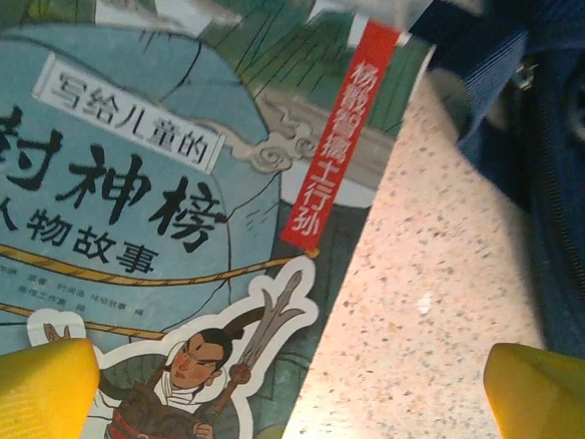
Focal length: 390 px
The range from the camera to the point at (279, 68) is 0.137 m.
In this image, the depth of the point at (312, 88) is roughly 0.139 m.
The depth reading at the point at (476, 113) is 0.144 m.
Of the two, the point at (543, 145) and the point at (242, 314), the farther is the point at (543, 145).
